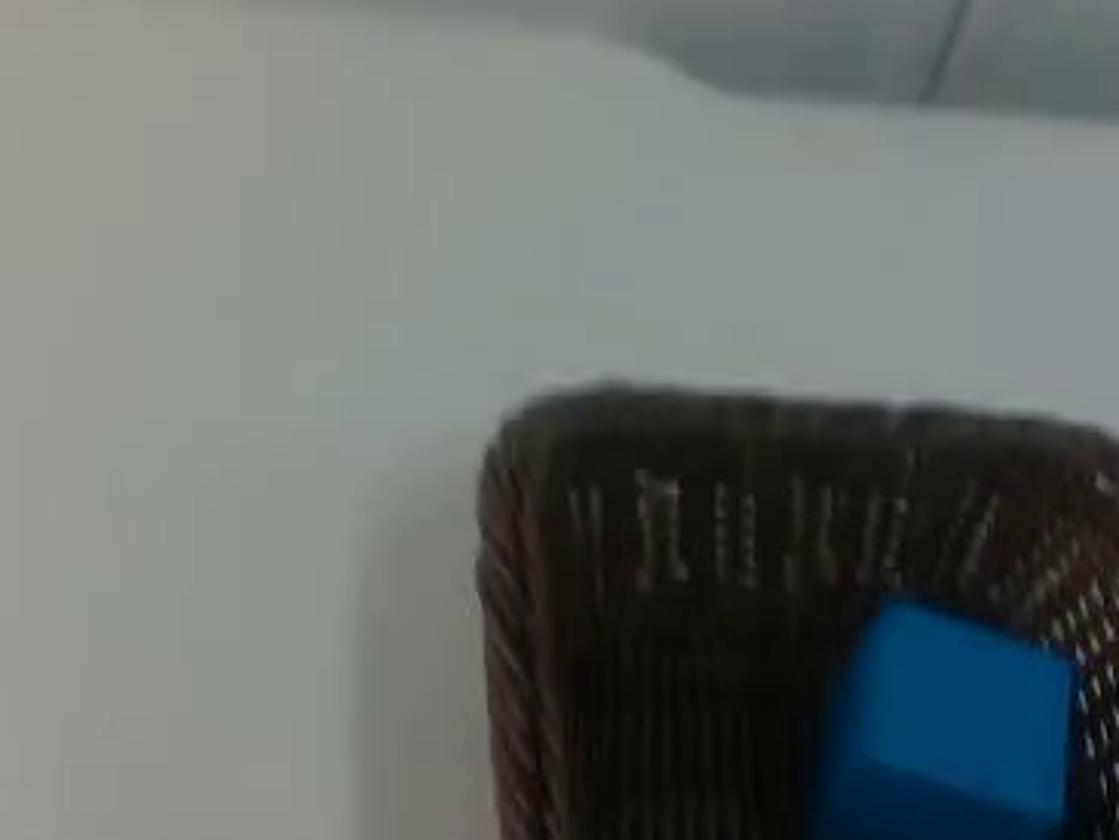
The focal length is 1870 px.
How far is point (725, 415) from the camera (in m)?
0.491
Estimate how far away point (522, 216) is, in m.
0.624
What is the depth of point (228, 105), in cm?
63.1
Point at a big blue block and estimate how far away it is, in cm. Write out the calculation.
Pixel: (942, 777)
Edge pixels: (832, 728), (1063, 801)
Size in pixels = √((1063 − 832)² + (801 − 728)²) = 242 px
Actual size ≈ 5.6 cm
Depth = focal length × actual size ÷ size in pixels = 1870 × 5.6 ÷ 242 = 43.3 cm
